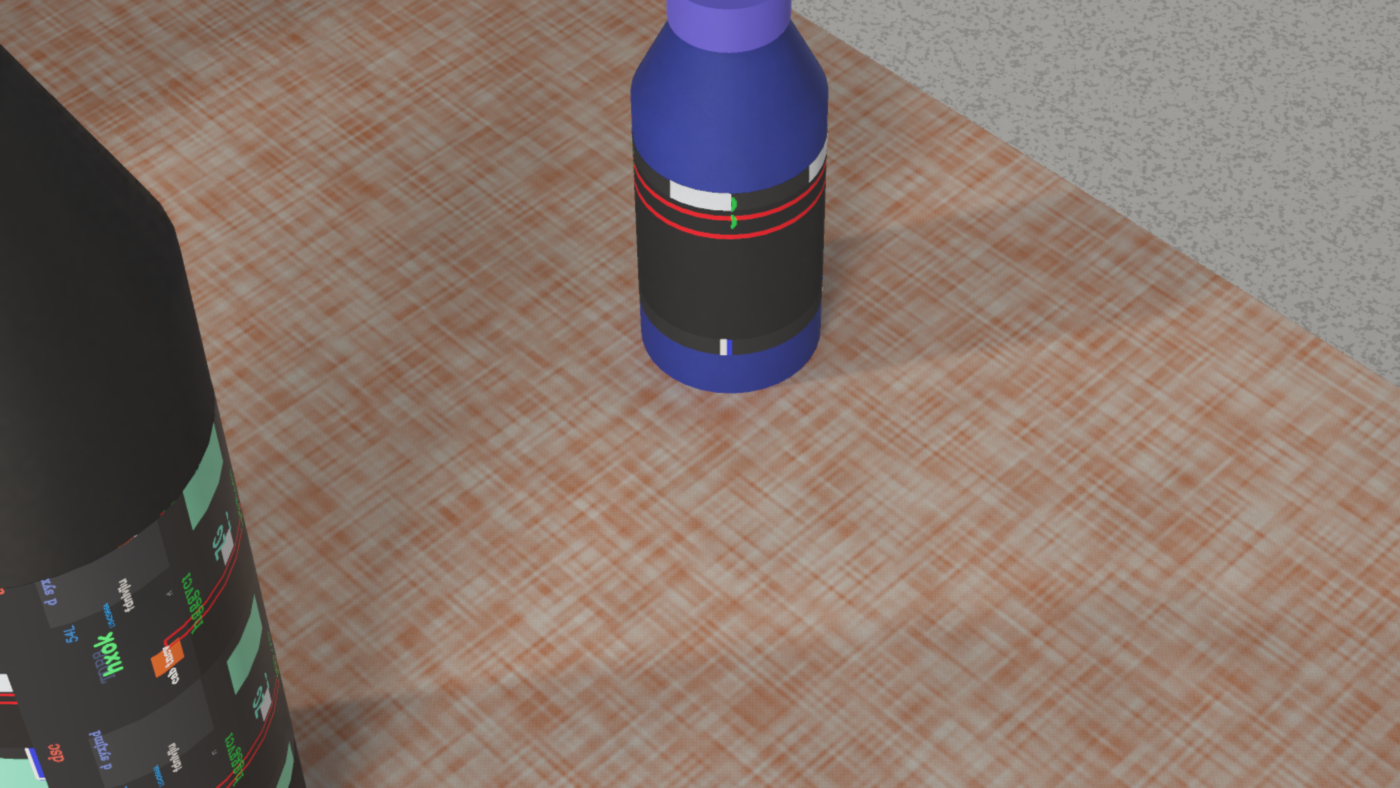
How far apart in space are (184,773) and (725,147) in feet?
0.670

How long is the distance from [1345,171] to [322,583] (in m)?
1.537

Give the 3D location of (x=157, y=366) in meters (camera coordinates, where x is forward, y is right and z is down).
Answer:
(0.425, -0.093, -0.005)

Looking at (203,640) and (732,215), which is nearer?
(203,640)

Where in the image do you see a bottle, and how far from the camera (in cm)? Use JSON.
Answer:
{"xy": [730, 194], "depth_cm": 61.0}

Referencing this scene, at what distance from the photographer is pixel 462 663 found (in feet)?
1.985

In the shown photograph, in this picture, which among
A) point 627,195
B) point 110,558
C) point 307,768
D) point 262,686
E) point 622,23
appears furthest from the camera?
point 622,23

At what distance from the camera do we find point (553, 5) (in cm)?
77.5

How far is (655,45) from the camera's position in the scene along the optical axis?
60.8 cm

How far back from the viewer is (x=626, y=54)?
75.8 centimetres

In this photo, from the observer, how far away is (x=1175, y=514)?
0.633 m

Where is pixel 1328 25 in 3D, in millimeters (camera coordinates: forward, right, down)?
(2136, 539, -316)

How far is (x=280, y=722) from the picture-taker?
0.524 metres

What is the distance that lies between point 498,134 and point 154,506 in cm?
31.2

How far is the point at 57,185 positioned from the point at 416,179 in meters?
0.320

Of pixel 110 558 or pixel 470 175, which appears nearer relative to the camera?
pixel 110 558

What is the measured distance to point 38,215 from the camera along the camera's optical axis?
400mm

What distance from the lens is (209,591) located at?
46.8 centimetres
